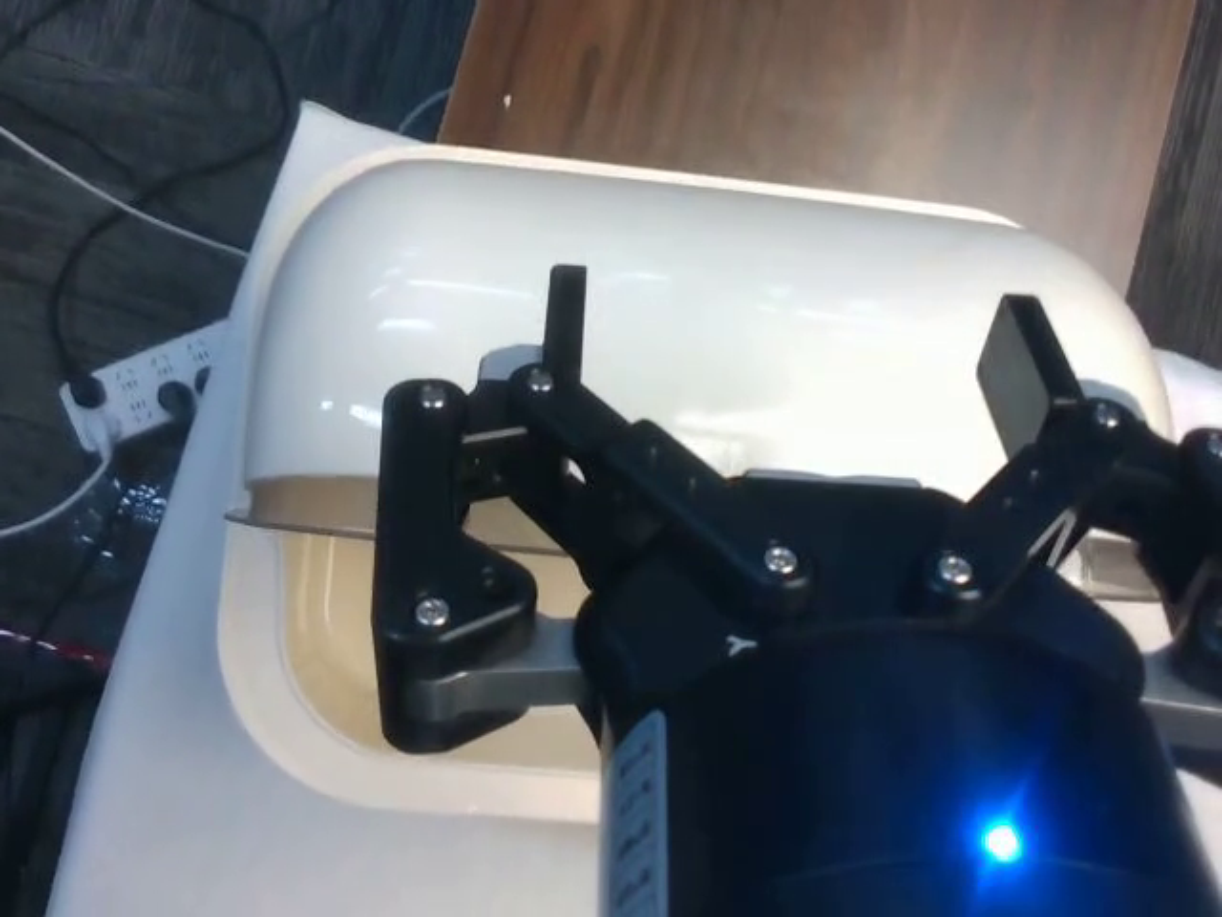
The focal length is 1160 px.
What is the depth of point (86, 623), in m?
1.371
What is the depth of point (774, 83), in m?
0.648
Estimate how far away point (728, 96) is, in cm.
64.4
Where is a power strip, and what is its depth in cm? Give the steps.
Location: (128, 411)
Edges: (141, 354), (168, 423)
Span in the image = sqrt((168 - 141)**2 + (423 - 354)**2) = 74 px
Physical span ~ 8.9 cm
Depth = focal length * physical span / span in the image = 1160 * 8.9 / 74 = 139.5 cm
